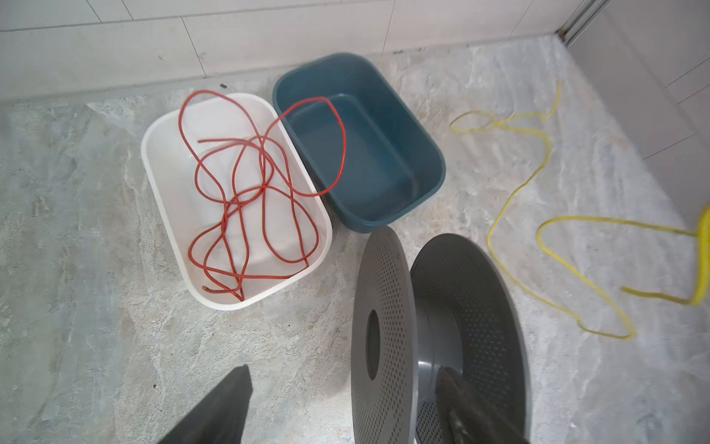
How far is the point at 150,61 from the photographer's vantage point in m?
0.382

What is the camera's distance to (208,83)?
404mm

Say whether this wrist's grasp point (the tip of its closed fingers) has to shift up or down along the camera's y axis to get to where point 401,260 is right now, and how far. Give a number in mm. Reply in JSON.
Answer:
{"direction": "up", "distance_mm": 36}

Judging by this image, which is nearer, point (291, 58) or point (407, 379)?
point (407, 379)

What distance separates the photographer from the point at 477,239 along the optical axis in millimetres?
380

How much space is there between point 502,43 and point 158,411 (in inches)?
32.18

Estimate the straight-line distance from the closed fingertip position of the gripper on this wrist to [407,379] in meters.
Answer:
0.054

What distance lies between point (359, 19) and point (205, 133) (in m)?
0.318

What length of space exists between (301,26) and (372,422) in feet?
1.672

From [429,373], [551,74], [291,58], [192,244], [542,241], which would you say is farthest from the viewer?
[551,74]

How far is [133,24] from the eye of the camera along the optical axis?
1.112ft

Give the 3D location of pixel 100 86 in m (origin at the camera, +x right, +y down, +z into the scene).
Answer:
(-0.380, -0.222, 0.390)

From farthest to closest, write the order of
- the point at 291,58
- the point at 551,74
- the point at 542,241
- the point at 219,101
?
the point at 551,74
the point at 291,58
the point at 542,241
the point at 219,101

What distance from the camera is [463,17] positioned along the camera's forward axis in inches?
19.02

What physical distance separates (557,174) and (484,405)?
0.523 meters

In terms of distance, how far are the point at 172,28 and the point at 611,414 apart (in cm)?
78.5

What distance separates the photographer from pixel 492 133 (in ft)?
1.463

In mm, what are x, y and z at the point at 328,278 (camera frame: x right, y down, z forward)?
(-19, 53, 335)

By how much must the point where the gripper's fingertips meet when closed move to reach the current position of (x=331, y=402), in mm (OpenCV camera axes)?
(-13, 133, 199)

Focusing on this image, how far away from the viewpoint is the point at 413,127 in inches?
13.93

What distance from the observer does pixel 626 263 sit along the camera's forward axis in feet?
1.318

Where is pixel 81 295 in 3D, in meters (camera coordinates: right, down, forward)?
(-0.310, 0.065, 0.294)

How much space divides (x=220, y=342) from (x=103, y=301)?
147 mm

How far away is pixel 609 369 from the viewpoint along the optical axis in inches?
13.68

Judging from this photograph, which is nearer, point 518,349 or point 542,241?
point 518,349

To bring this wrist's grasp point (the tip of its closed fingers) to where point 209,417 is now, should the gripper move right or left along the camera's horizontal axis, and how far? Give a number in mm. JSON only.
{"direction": "left", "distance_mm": 37}
